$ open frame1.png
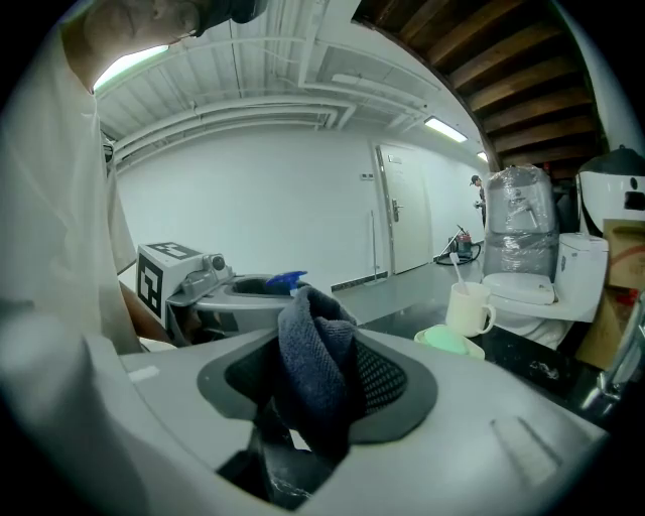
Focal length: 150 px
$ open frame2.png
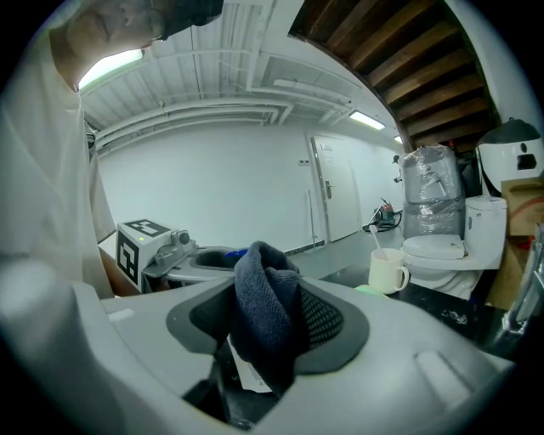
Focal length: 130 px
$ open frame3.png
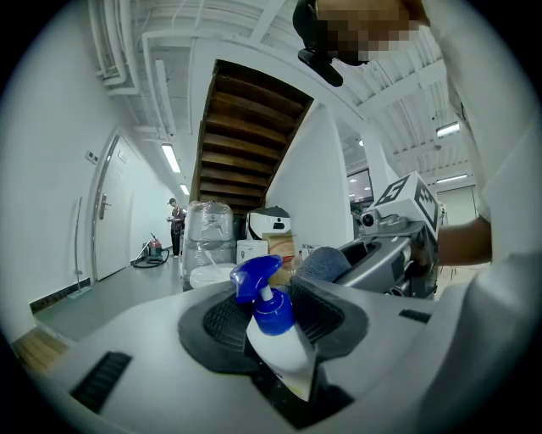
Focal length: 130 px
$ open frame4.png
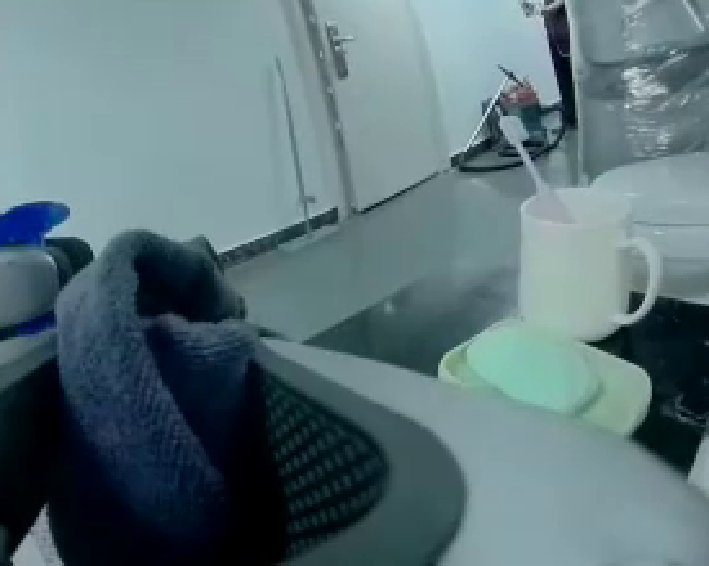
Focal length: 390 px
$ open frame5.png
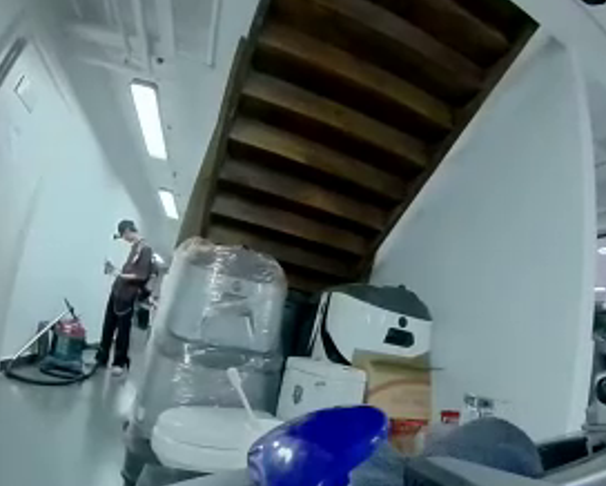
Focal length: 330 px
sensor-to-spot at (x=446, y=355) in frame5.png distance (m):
1.5
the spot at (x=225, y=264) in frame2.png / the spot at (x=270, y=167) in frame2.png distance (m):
1.9
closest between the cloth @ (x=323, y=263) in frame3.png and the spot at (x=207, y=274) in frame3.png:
cloth @ (x=323, y=263) in frame3.png
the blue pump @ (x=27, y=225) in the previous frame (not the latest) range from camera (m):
0.1
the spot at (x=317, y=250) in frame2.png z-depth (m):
2.0
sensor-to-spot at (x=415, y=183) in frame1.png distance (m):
2.1
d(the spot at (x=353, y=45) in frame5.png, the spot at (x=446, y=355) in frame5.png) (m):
1.7
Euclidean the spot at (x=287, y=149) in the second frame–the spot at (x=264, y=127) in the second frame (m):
0.5
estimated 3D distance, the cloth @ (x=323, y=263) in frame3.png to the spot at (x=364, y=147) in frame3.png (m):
2.4
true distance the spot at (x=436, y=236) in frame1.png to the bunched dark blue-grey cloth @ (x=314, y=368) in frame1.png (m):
3.2
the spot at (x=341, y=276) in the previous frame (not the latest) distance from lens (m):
1.8
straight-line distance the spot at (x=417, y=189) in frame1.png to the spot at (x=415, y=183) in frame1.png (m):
0.1
